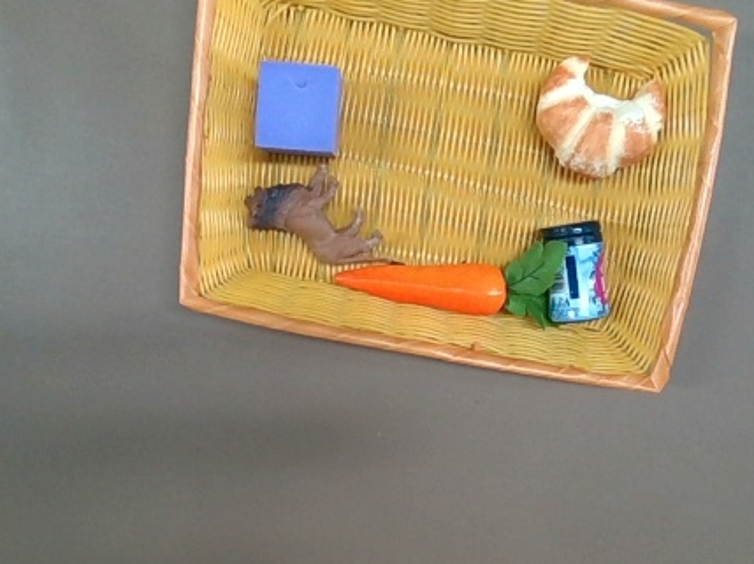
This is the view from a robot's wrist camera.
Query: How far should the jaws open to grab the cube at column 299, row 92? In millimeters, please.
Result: 59 millimeters.
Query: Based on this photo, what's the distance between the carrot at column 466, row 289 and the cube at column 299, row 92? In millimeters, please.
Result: 197 millimeters.
